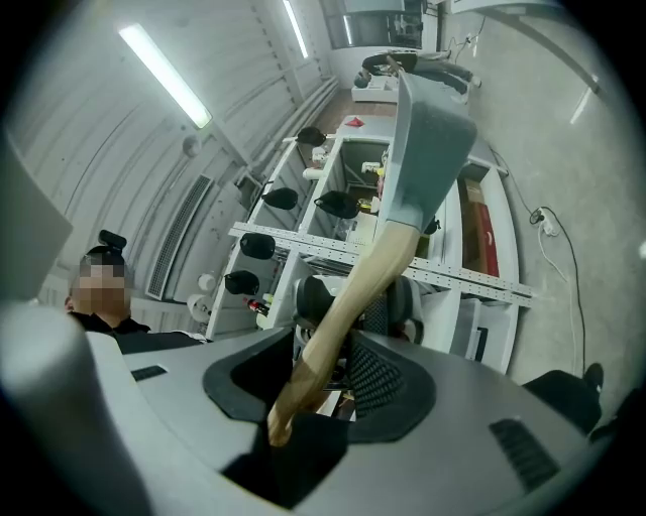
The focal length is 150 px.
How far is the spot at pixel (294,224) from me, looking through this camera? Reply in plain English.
Seen from the camera, the spot at pixel (294,224) lies at a depth of 65.0 inches.
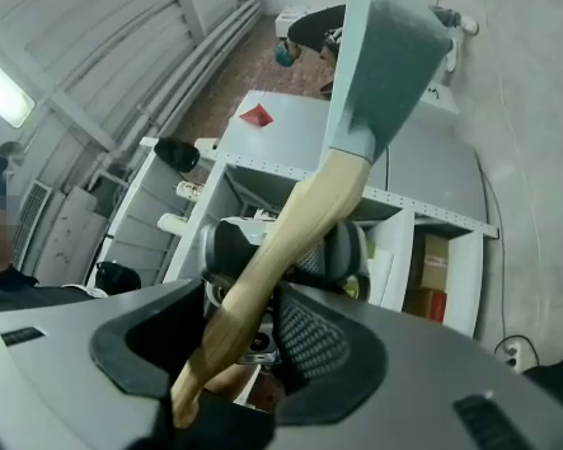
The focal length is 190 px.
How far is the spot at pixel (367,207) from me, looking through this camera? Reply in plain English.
Seen from the camera, the spot at pixel (367,207) lies at a depth of 35.9 inches.
